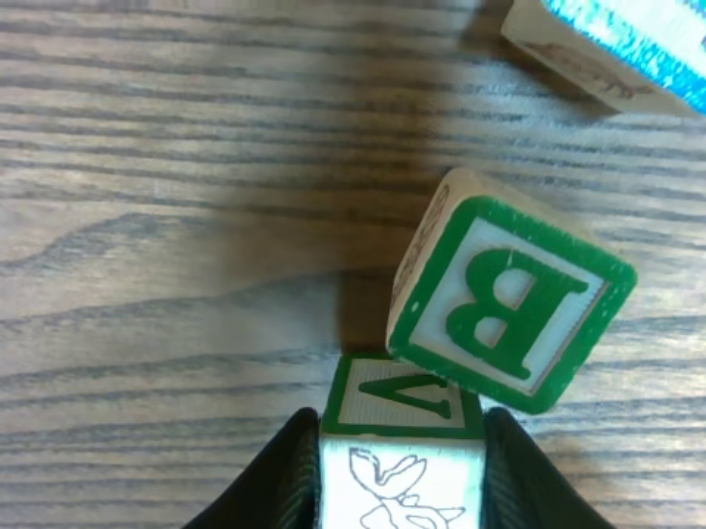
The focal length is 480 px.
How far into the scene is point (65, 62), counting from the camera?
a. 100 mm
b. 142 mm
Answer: a.
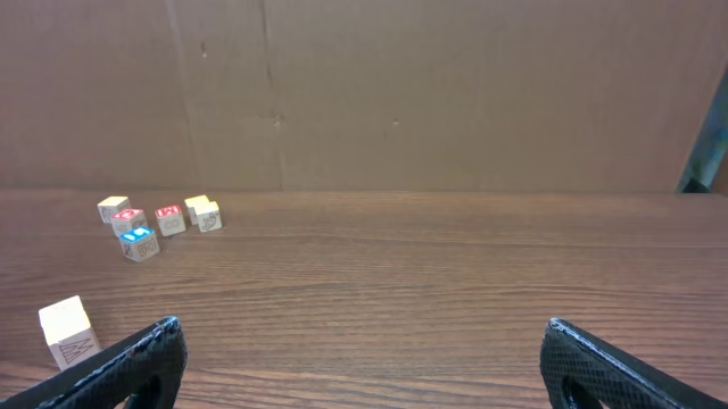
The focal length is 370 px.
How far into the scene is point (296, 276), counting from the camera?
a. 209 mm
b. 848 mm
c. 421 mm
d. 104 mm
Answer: c.
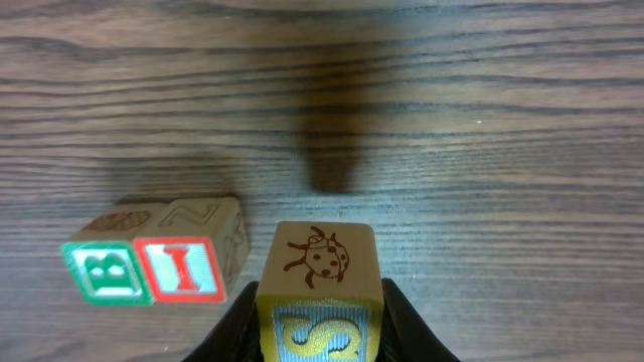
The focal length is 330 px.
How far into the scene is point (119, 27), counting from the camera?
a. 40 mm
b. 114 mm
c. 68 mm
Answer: b.
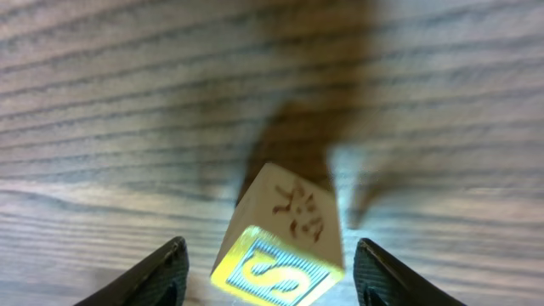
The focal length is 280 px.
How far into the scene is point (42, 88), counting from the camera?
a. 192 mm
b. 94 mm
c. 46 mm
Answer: b.
